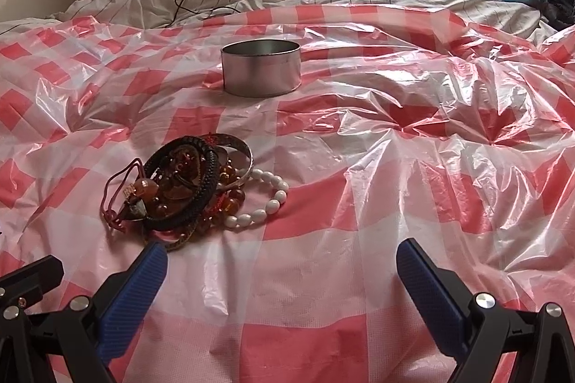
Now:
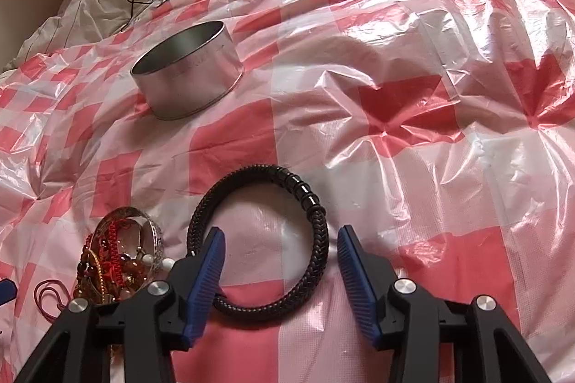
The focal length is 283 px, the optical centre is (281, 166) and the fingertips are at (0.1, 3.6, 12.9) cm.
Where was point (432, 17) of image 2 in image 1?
[437, 75]
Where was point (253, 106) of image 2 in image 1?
[325, 97]
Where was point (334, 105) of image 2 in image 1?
[374, 110]
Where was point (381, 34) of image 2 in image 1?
[404, 78]
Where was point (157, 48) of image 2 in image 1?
[240, 44]
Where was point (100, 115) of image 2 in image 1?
[169, 80]
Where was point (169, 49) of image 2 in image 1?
[253, 47]
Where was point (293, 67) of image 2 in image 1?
[346, 84]
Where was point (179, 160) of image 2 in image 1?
[268, 114]
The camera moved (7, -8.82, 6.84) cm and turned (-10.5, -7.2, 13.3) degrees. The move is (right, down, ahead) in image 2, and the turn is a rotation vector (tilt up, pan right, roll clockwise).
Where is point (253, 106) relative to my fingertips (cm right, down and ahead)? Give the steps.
In image 1: (325, 97)
Lens distortion: small
Without the rotation = (325, 97) rotated by (10.5, 7.2, -13.3) degrees = (341, 23)
Disparity in x = 341 - 253 = 88 px
Pixels from centre = 341 - 281 = 60 px
Depth = (focal length * move right - pixels from centre * move ahead) / disparity = (283 * 7 - 60 * 6.84) / 88 = (1981 - 410.4) / 88 = 1570.6 / 88 = 17.8 cm
Right of the camera = (x - centre x) * depth / focal length = (253 - 281) * 17.8 / 283 = -1.8 cm
Down from the camera = (y - centre y) * depth / focal length = (106 - 166) * 17.8 / 283 = -3.8 cm
From the fingertips = (right, down, depth) - fingertips = (-1.8, -3.8, 17.8) - (0.1, 3.6, 12.9) = (-1.9, -7.4, 4.9) cm
Is that point where the fingertips would close? no
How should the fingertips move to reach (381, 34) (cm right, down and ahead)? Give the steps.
In image 1: (404, 78)
Lens distortion: too large to triangulate
Depth by eye ≈ 17.5 cm
Right of the camera ≈ 7.0 cm
Down from the camera ≈ -9.3 cm
From the fingertips = (right, down, depth) - fingertips = (7.0, -9.3, 17.5) - (0.1, 3.6, 12.9) = (6.9, -12.9, 4.6) cm
Is that point where the fingertips would close? no
